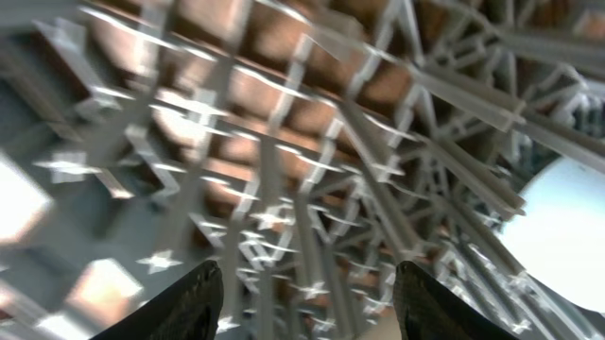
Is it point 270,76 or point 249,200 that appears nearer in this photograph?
point 270,76

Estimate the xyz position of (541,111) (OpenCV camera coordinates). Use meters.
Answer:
(0.160, -0.040, 0.205)

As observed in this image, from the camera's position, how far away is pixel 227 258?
0.663 ft

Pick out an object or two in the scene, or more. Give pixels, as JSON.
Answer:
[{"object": "bowl", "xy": [567, 235]}]

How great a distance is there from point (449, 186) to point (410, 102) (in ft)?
0.270

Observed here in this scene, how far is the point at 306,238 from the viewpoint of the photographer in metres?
0.197

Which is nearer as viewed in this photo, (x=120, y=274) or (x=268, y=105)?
(x=120, y=274)

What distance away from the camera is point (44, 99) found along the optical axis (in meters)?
0.162

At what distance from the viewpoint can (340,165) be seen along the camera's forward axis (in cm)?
21.4

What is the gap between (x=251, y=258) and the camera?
24.8 cm

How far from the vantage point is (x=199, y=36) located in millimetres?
170

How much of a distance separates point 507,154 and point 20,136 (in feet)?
0.985

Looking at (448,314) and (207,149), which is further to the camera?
(207,149)

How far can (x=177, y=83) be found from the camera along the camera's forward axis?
0.181 meters

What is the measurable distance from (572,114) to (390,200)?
13.8cm

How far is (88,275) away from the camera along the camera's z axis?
0.147 m

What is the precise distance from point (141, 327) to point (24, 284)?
10.4 cm

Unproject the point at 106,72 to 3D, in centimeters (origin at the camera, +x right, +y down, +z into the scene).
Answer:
(-11.1, -5.6, 17.1)
